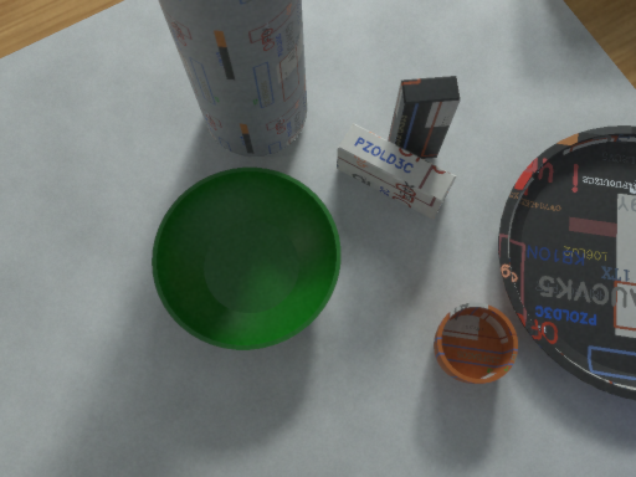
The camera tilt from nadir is 17 deg.
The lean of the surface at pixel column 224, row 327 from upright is 45 deg.
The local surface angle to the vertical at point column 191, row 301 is 46 deg.
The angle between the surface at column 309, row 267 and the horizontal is 39 deg.
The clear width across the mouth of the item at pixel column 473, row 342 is 31 mm.
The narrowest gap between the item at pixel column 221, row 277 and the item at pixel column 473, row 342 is 49 mm.
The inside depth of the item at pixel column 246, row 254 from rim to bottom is 21 mm.
